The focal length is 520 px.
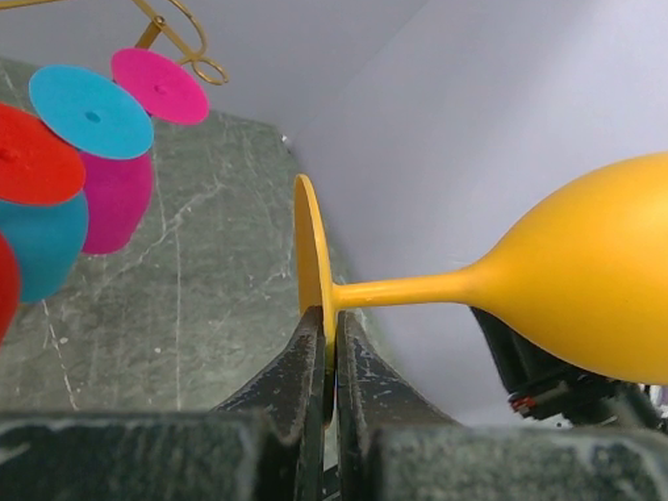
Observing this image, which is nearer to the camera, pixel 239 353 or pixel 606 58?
pixel 239 353

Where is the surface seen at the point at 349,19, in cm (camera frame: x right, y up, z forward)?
(2.9, 43.4, 96.7)

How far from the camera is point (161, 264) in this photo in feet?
2.39

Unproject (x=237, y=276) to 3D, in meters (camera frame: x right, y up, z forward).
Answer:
(-0.153, -0.042, 0.822)

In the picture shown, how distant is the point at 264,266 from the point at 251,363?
0.645 ft

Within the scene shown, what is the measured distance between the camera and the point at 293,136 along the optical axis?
1.21 metres

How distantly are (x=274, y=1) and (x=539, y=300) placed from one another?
0.85 metres

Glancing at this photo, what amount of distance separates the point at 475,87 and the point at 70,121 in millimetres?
793

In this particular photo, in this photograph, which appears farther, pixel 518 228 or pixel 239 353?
pixel 239 353

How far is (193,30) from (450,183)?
1.714 feet

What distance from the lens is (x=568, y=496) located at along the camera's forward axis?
0.04 metres

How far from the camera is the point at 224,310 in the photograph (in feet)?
2.49

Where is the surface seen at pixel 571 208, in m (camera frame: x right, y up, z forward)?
(0.072, 0.013, 0.155)

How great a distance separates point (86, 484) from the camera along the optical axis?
35 mm

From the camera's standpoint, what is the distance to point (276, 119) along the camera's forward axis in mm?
1148

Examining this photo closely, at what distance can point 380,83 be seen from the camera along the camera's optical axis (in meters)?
1.07

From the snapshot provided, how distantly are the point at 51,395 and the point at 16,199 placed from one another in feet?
1.20

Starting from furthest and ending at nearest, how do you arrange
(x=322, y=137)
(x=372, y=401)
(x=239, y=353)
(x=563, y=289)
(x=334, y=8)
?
(x=322, y=137)
(x=334, y=8)
(x=239, y=353)
(x=563, y=289)
(x=372, y=401)

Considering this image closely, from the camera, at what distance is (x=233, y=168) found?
0.97 m

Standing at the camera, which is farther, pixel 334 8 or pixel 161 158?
pixel 334 8

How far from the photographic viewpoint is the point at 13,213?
336 millimetres

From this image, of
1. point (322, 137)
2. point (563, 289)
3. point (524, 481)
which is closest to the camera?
point (524, 481)

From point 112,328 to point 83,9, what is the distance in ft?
1.52
